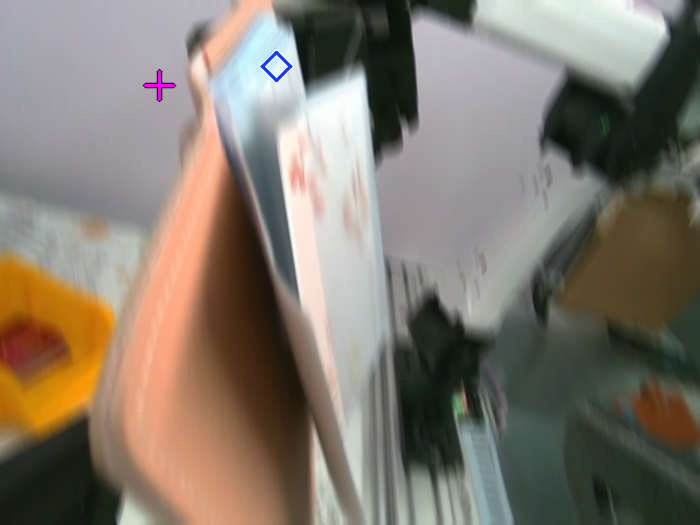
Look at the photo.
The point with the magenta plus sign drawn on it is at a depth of 70.3 cm.
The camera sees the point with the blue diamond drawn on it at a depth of 12.8 cm.
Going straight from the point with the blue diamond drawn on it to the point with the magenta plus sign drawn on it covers 66.9 cm.
